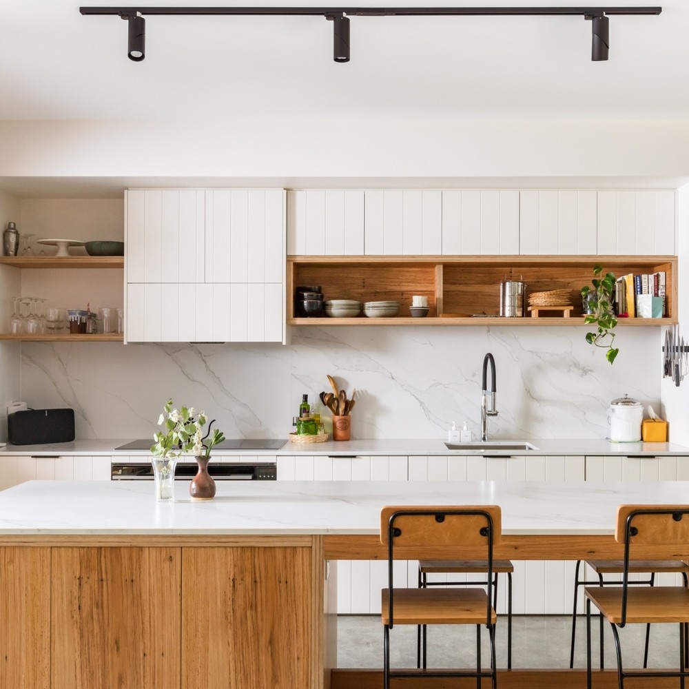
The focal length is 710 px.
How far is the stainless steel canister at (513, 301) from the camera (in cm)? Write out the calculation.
Endpoints: (512, 280), (512, 317)
Actual size ~ 22.6 cm
Size in pixels = 317 - 280 = 37 px
Depth = focal length * actual size / size in pixels = 710 * 22.6 / 37 = 433.7 cm
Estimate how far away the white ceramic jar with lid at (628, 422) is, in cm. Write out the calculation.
Endpoints: (625, 395), (625, 443)
Actual size ~ 28.5 cm
Size in pixels = 443 - 395 = 48 px
Depth = focal length * actual size / size in pixels = 710 * 28.5 / 48 = 421.6 cm
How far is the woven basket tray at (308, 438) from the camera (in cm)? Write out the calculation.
Endpoints: (288, 438), (328, 437)
Actual size ~ 24.3 cm
Size in pixels = sqrt((328 - 288)**2 + (438 - 437)**2) = 40 px
Depth = focal length * actual size / size in pixels = 710 * 24.3 / 40 = 431.3 cm
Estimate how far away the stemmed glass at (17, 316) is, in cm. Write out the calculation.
Endpoints: (17, 298), (17, 334)
Actual size ~ 22.0 cm
Size in pixels = 334 - 298 = 36 px
Depth = focal length * actual size / size in pixels = 710 * 22.0 / 36 = 433.9 cm
